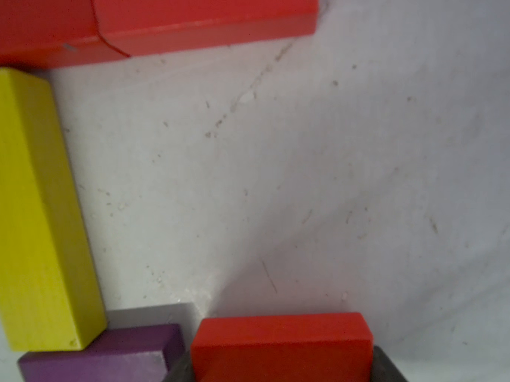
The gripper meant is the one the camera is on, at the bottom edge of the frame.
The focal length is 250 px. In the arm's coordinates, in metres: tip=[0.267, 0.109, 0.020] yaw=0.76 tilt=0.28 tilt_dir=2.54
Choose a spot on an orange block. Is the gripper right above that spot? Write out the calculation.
Orange block: pixel (276, 364)
Where the gripper would land: (282, 361)
Error right in the picture ≈ -0.001 m
Error up in the picture ≈ 0.008 m
Picture right, in the arm's axes = (cos(yaw), sin(yaw)) = (cos(0.76), sin(0.76)) = (0.725, 0.689)
Picture up, in the arm's axes = (-sin(yaw), cos(yaw)) = (-0.689, 0.725)
Move = error right × picture right + error up × picture up = -0.001 × (0.725, 0.689) + 0.008 × (-0.689, 0.725) = (-0.006, 0.005) m
Goal = tip + move = (0.267, 0.109) + (-0.006, 0.005) = (0.261, 0.114) m
Length of the move = √((-0.006)² + 0.005²) = 0.008 m
Lined up (within 0.02 m)? 0.008 < 0.02, so yes
